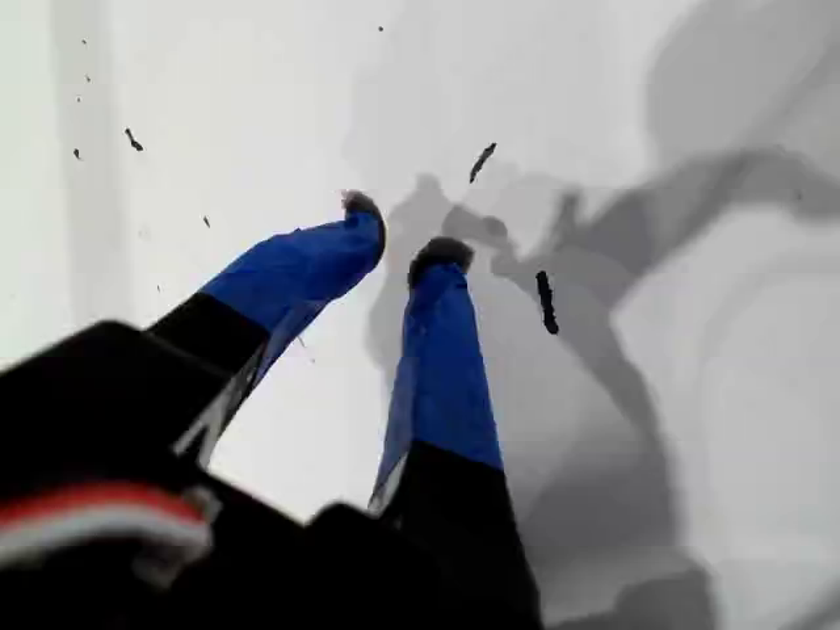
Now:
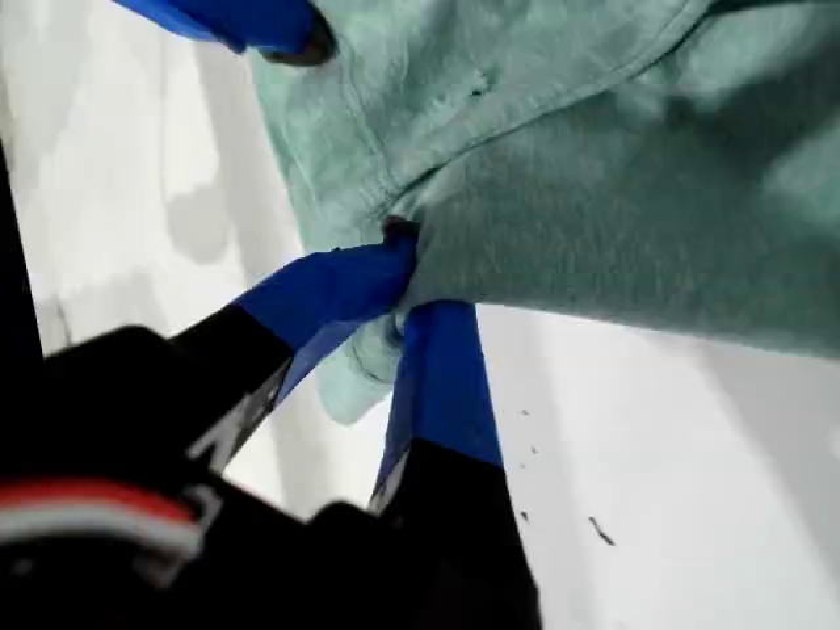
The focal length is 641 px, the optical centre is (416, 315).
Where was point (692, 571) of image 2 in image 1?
[205, 148]
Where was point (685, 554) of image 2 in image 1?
[200, 129]
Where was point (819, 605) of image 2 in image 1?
[298, 141]
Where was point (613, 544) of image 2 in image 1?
[144, 144]
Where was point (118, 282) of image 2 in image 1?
out of view
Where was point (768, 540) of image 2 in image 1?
[258, 81]
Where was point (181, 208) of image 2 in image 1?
out of view
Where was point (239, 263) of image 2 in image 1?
out of view
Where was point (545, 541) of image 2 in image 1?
[90, 168]
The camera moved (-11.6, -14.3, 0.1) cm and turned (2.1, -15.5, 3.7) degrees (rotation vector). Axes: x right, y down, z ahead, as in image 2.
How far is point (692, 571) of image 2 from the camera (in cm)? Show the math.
Same point in image 1: (205, 148)
Lens distortion: small
Without the rotation = (205, 148) rotated by (-2.1, 15.5, -3.7) degrees = (378, 188)
Parallax in y = 188 - 571 = -383 px
Pixels from centre = 188 - 315 = -127 px
Depth = (focal length * move down - pixels from centre * move ahead) / parallax = (641 * (-14.3) - (-127) * 0.1) / (-383) = (-9166.3 - (-12.7)) / (-383) = -9153.6 / (-383) = 23.9 cm
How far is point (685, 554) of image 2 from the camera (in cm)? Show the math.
Same point in image 1: (200, 129)
Lens distortion: small
Without the rotation = (200, 129) rotated by (-2.1, 15.5, -3.7) degrees = (372, 171)
Parallax in y = 171 - 554 = -383 px
Pixels from centre = 171 - 315 = -144 px
Depth = (focal length * move down - pixels from centre * move ahead) / parallax = (641 * (-14.3) - (-144) * 0.1) / (-383) = (-9166.3 - (-14.4)) / (-383) = -9151.9 / (-383) = 23.9 cm
